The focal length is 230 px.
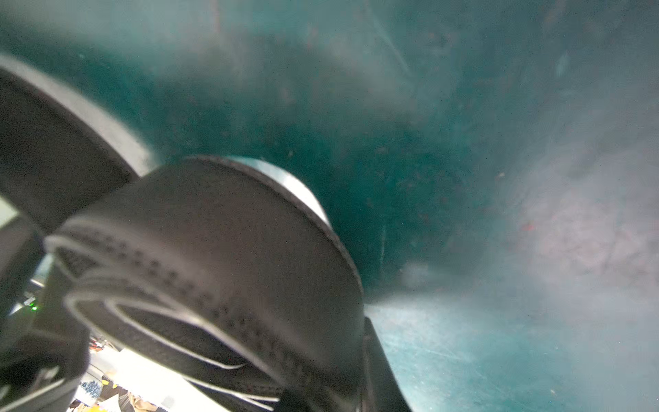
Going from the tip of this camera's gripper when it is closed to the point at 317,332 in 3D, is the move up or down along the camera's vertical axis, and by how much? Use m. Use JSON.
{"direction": "up", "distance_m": 0.017}

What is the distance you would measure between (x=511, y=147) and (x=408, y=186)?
0.03 metres

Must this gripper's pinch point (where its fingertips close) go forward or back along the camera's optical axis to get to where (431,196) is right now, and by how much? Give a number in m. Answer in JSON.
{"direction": "back", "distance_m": 0.026}

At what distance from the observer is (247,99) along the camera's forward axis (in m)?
0.07

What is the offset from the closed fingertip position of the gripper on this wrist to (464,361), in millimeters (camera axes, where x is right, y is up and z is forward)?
(58, -16, 9)

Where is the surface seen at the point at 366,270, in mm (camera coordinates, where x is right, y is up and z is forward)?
(14, -26, 94)

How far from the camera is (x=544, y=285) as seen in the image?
2.82 inches

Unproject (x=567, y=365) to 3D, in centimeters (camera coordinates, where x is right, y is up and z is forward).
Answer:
(8.6, -5.6, 8.5)

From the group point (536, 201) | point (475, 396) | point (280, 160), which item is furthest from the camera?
point (475, 396)

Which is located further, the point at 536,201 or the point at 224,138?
the point at 224,138

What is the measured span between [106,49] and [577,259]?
0.533ft

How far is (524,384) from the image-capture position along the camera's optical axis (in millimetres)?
98

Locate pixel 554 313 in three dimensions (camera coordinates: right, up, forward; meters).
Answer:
(0.072, -0.034, 0.075)

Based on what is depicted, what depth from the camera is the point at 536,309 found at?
77 mm

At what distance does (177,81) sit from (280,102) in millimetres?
39

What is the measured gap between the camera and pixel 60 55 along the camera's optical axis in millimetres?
90

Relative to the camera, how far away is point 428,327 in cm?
10.0

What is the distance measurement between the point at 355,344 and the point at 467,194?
54mm

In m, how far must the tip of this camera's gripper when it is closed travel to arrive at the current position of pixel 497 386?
0.08

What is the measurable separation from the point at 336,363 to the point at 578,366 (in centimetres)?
9.1

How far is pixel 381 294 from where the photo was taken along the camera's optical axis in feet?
0.32

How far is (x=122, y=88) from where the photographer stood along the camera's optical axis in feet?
0.29

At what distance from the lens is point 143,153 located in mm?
104

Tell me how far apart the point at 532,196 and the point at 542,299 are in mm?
37

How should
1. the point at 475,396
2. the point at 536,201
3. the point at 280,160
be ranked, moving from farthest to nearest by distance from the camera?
the point at 475,396 → the point at 280,160 → the point at 536,201

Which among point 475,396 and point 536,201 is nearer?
point 536,201
